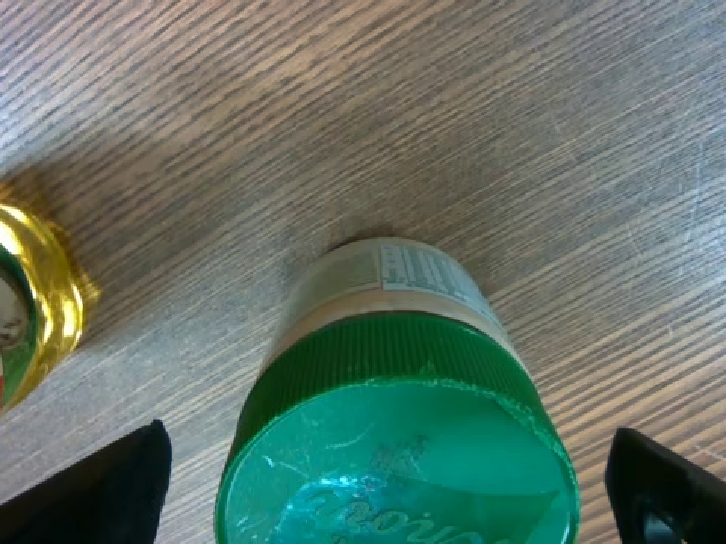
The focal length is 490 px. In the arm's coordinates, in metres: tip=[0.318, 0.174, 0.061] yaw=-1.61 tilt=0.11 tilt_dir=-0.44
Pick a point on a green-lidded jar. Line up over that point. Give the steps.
Green-lidded jar: at (398, 448)
Spot straight below the gripper: (387, 450)
Error right in the picture ≈ 0.001 m
Error up in the picture ≈ 0.010 m
Picture right, in the arm's axes = (cos(yaw), sin(yaw)) = (cos(-1.61), sin(-1.61)) = (-0.039, -0.999)
Picture up, in the arm's axes = (-sin(yaw), cos(yaw)) = (0.999, -0.039)
Move = error right × picture right + error up × picture up = 0.001 × (-0.039, -0.999) + 0.010 × (0.999, -0.039) = (0.010, -0.001) m
New position = tip + move = (0.318, 0.174) + (0.010, -0.001) = (0.328, 0.173) m
Length of the move = √(0.010² + (-0.001)²) = 0.010 m
Already lined up (within 0.02 m)? 0.010 < 0.02, so yes
